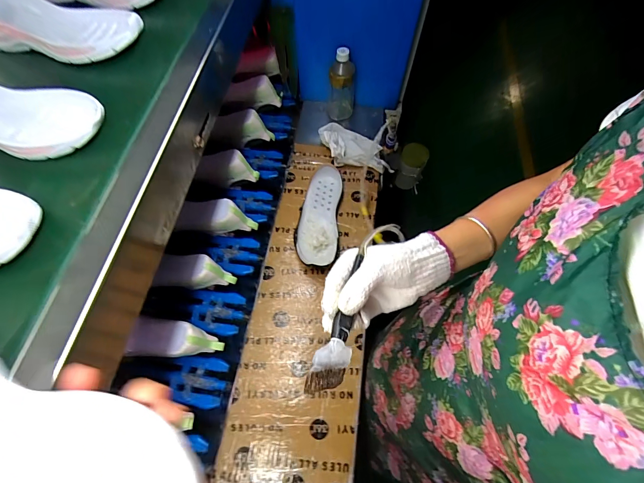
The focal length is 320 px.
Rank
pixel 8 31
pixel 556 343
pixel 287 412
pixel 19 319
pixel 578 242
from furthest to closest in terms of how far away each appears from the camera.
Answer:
pixel 287 412 > pixel 8 31 > pixel 19 319 > pixel 578 242 > pixel 556 343

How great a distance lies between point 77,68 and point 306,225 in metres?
0.459

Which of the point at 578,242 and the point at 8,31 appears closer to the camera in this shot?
the point at 578,242

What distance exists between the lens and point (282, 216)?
763mm

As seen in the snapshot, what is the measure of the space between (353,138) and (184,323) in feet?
1.921

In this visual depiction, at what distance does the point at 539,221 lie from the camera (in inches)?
10.40

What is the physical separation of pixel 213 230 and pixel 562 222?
2.136 ft

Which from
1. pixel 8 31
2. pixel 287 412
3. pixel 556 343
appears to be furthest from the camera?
pixel 287 412

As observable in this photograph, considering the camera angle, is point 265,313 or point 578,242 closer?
point 578,242

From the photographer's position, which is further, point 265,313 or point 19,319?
point 265,313

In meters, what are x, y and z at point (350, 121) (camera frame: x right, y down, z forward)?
(0.075, -0.316, 0.864)

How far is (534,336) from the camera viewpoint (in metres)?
0.213

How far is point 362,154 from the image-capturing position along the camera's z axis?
81.1cm

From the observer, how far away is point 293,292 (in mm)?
684

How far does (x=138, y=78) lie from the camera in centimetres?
46.2

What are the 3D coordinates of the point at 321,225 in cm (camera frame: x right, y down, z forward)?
(-0.2, -3.5, 72.7)

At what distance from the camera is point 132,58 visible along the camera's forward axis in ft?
1.501

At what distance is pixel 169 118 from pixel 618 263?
47.8 cm

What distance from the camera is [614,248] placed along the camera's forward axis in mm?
191

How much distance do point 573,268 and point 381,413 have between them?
0.449m

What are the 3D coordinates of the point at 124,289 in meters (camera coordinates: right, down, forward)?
(-0.403, 0.097, 0.656)

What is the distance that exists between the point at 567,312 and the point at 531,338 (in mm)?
29

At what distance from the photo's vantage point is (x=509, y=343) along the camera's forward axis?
238 millimetres
